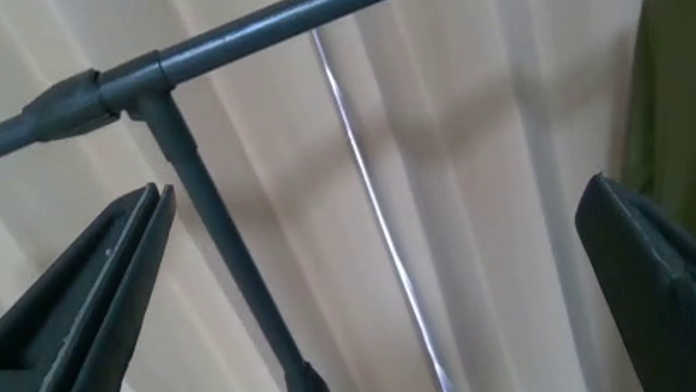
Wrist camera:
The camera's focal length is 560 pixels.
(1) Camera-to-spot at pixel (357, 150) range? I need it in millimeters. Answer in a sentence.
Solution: Looking through the camera, the spot at pixel (357, 150) is about 600 mm away.
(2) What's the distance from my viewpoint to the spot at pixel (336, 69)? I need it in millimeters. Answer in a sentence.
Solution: The spot at pixel (336, 69) sits 558 mm from the camera.
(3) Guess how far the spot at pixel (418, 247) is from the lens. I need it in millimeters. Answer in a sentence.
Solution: Relative to the camera, the spot at pixel (418, 247) sits at a depth of 673 mm.
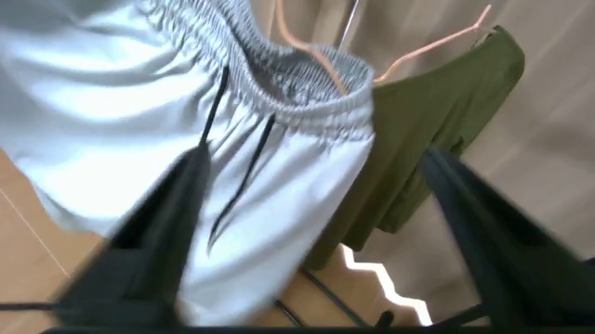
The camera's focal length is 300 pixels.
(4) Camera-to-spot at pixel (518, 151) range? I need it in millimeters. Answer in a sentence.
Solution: Looking through the camera, the spot at pixel (518, 151) is about 639 mm away.
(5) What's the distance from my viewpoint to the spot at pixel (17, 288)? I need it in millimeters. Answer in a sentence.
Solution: The spot at pixel (17, 288) sits 976 mm from the camera.
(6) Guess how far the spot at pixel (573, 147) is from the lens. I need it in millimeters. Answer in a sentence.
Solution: Relative to the camera, the spot at pixel (573, 147) sits at a depth of 576 mm.
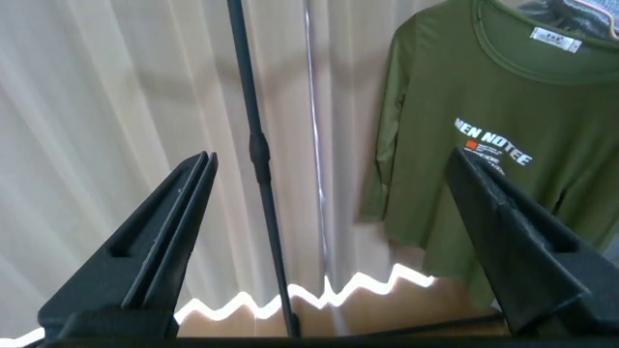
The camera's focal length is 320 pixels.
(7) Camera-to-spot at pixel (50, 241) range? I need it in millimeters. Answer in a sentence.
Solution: Looking through the camera, the spot at pixel (50, 241) is about 909 mm away.
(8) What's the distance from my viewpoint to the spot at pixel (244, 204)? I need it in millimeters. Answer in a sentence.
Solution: The spot at pixel (244, 204) sits 877 mm from the camera.
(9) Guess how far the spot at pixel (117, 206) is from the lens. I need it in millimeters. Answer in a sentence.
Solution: Relative to the camera, the spot at pixel (117, 206) sits at a depth of 855 mm.
